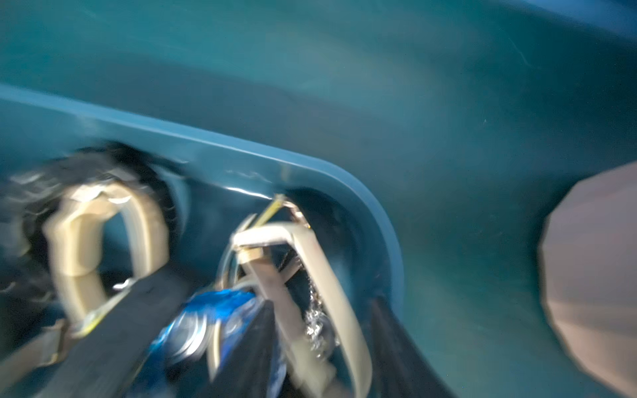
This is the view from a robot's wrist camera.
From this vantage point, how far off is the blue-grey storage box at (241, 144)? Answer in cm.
10.1
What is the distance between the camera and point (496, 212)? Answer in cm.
17.7
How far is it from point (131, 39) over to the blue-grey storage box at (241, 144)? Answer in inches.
6.4
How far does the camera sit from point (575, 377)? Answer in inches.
6.4
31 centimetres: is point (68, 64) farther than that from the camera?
nope
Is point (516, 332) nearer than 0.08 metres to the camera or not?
nope
